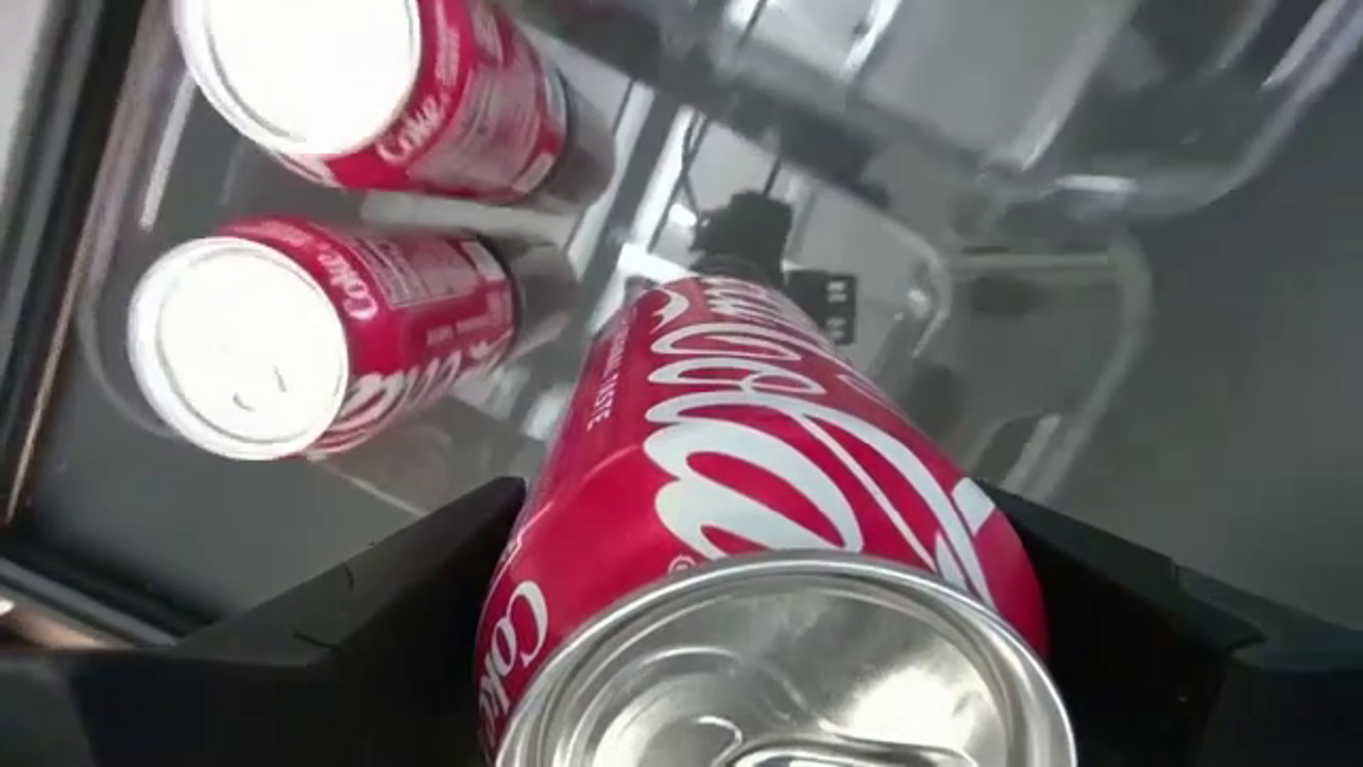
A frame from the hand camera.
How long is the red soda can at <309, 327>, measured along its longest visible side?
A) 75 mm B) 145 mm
B
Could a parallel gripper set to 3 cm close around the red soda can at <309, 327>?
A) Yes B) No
B
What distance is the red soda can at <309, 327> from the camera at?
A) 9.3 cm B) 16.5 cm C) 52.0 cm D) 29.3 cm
B
